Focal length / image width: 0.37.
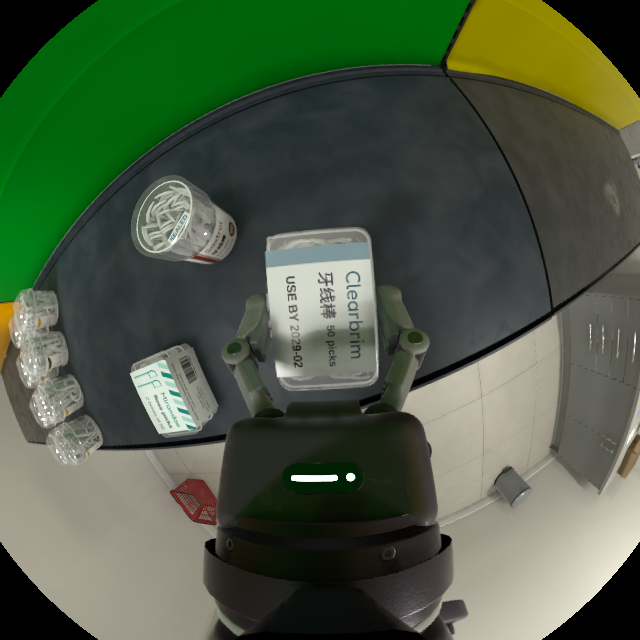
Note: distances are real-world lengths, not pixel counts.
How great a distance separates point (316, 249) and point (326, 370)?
2.35 inches

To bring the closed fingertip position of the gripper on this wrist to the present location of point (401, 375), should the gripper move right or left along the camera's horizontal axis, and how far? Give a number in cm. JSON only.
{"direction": "right", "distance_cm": 2.7}

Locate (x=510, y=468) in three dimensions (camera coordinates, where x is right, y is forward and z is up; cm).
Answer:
(176.5, 134.5, -137.6)

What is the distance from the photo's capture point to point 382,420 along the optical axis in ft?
0.184

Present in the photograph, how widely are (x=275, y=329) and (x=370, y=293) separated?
50mm

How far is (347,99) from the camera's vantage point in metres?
0.171

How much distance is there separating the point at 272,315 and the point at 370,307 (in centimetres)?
4.8

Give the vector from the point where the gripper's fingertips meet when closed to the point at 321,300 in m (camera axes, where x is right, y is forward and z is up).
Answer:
(-0.001, -0.008, 0.003)

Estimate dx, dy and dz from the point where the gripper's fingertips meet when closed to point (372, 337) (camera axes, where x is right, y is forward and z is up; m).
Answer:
(0.024, -0.007, -0.015)

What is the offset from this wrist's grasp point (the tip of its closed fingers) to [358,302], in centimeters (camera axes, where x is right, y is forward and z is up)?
(1.7, -0.9, 0.2)

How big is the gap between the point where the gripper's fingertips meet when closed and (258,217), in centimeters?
12.6

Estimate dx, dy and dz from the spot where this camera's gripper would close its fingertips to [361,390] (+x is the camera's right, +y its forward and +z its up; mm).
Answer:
(36, 86, -71)

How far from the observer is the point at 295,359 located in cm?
11.6

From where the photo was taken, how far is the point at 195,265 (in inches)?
7.86

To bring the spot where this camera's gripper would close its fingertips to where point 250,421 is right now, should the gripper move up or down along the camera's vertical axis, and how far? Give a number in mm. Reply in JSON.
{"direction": "down", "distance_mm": 35}

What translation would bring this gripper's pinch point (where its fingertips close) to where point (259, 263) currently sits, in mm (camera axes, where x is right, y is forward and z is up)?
(-55, 77, 43)

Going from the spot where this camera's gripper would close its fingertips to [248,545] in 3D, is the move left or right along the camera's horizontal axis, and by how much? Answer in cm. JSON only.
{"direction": "left", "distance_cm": 1.6}

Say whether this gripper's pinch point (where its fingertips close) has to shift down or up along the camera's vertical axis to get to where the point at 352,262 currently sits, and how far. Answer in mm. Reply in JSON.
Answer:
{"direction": "up", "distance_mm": 21}

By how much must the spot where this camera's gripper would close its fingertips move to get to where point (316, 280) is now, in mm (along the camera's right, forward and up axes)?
(-3, -9, 13)

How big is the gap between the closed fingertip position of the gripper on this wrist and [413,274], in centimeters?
11.3
